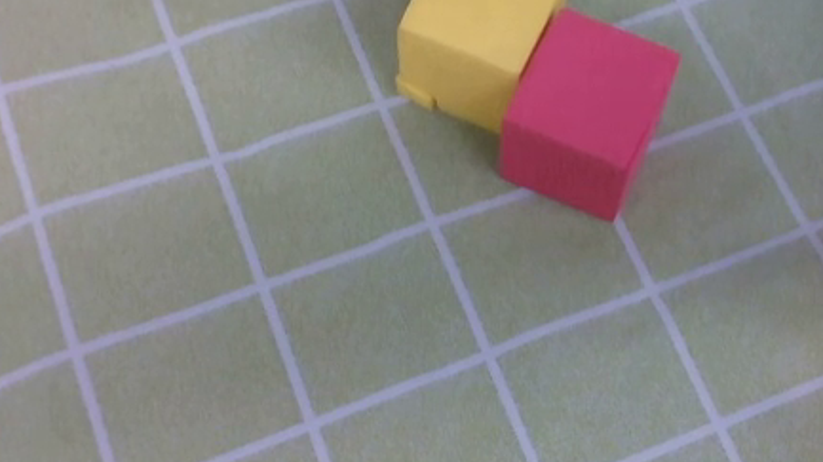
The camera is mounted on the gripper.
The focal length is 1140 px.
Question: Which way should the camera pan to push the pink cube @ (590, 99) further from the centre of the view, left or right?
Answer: Left

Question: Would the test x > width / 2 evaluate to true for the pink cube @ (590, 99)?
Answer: Yes

